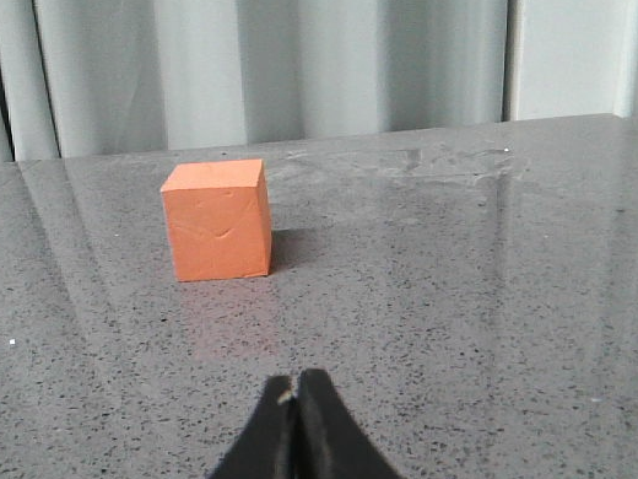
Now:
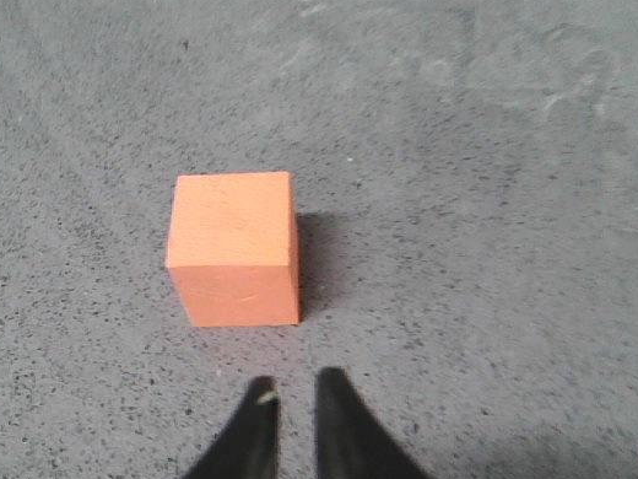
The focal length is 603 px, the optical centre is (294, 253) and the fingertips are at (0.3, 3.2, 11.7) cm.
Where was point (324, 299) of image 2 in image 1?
[291, 264]
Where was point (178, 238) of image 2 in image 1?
[172, 181]
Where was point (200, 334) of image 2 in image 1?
[182, 285]
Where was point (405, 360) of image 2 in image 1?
[358, 286]
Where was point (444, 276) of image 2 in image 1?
[393, 249]
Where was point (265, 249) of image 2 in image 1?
[239, 180]
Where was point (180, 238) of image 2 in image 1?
[174, 180]
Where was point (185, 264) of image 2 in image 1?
[174, 188]
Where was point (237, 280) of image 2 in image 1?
[215, 208]
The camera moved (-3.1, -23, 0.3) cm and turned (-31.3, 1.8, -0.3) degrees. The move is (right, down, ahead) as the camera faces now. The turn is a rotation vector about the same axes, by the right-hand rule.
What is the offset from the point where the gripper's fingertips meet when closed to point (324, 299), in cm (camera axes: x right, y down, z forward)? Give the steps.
Same point in image 1: (291, 264)
Lens distortion: small
With the camera's turn undone = (291, 264) rotated by (31.3, -1.8, 0.3) degrees = (270, -99)
Shift in y = -99 − 299 = -398 px
Pixels from centre = -99 − 253 = -352 px
Depth = (focal length × move down − pixels from centre × move ahead) ÷ shift = (603 × (-23) − (-352) × 0.3) ÷ (-398) = (-13869 − (-105.6)) ÷ (-398) = -13763.4 ÷ (-398) = 34.6 cm
Right of the camera = (x − centre x) × depth ÷ focal length = (324 − 294) × 34.6 ÷ 603 = 1.7 cm
Down from the camera = (y − centre y) × depth ÷ focal length = (299 − 253) × 34.6 ÷ 603 = 2.6 cm
Offset = (right, down, depth) − fingertips = (1.7, 2.6, 34.6) − (0.3, 3.2, 11.7) = (1.4, -0.6, 22.9) cm
Would closing now pinch that exact spot? no
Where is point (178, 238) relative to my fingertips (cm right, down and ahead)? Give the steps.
Same point in image 1: (172, 181)
Lens distortion: small
With the camera's turn undone = (172, 181) rotated by (31.3, -1.8, 0.3) degrees = (118, -224)
Shift in y = -224 − 238 = -462 px
Pixels from centre = -224 − 253 = -477 px
Depth = (focal length × move down − pixels from centre × move ahead) ÷ shift = (603 × (-23) − (-477) × 0.3) ÷ (-462) = (-13869 − (-143.1)) ÷ (-462) = -13725.9 ÷ (-462) = 29.7 cm
Right of the camera = (x − centre x) × depth ÷ focal length = (178 − 294) × 29.7 ÷ 603 = -5.7 cm
Down from the camera = (y − centre y) × depth ÷ focal length = (238 − 253) × 29.7 ÷ 603 = -0.7 cm
Offset = (right, down, depth) − fingertips = (-5.7, -0.7, 29.7) − (0.3, 3.2, 11.7) = (-6.0, -3.9, 18.0) cm
Would closing now pinch that exact spot? no
